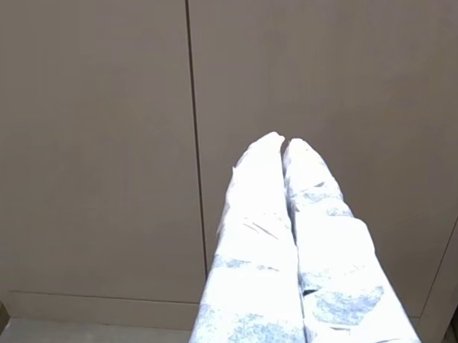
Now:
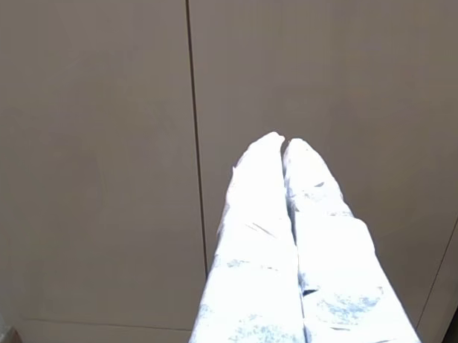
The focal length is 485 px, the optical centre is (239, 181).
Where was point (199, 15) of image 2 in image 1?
out of view
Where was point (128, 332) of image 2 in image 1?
[121, 304]
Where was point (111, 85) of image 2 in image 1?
[98, 20]
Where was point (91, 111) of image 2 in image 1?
[77, 51]
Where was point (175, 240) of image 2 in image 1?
[169, 199]
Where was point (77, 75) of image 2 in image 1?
[62, 8]
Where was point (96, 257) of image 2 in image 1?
[85, 221]
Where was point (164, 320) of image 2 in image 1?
[159, 291]
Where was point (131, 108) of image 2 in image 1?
[121, 46]
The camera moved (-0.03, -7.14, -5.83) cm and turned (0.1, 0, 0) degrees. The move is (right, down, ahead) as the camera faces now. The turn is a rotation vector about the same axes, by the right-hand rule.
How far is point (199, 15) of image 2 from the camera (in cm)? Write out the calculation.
Same point in image 1: out of view, so can't triangulate
Depth by eye ≈ 60.6 cm
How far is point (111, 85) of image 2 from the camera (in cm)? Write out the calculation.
Same point in image 1: (98, 20)
Lens distortion: small
Without the rotation = (98, 20) rotated by (-0.1, 0, 0) degrees = (98, 21)
Shift in y = 21 − 85 = -64 px
Pixels from centre = 21 − 181 = -160 px
Depth = (focal length × move down − pixels from centre × move ahead) / shift = (485 × (-7.14) − (-160) × (-5.83)) / (-64) = (-3462.9 − 932.8) / (-64) = -4395.7 / (-64) = 68.7 cm
